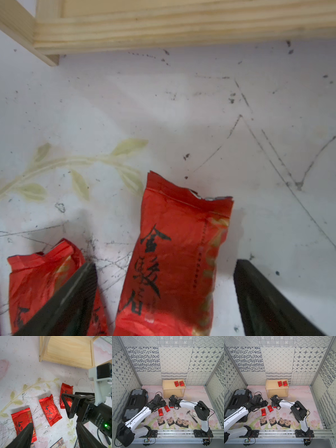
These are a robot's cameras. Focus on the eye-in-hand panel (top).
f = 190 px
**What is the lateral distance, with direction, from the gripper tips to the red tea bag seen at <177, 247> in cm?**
0.7 right

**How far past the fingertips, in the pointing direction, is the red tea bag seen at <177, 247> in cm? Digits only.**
1.1

